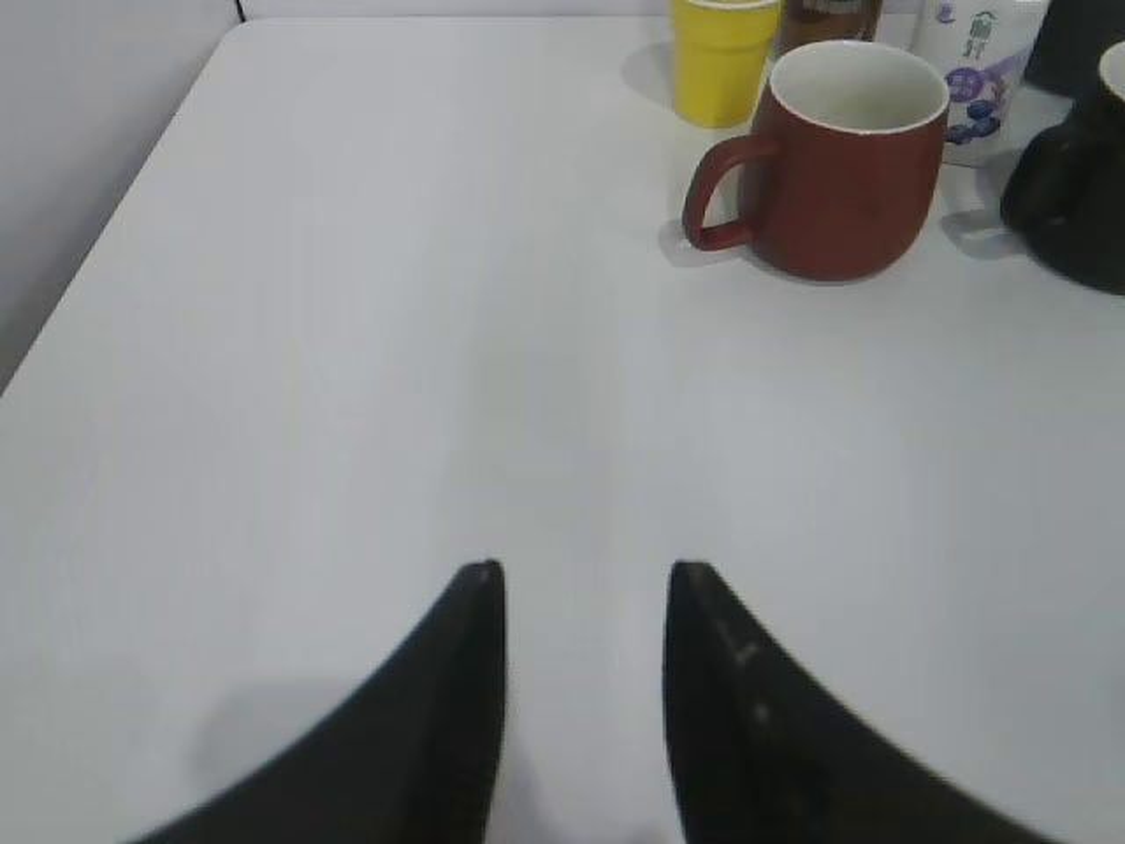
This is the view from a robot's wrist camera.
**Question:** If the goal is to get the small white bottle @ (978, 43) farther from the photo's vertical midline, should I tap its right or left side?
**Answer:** Left

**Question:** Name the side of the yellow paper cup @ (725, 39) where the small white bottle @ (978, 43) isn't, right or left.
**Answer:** Left

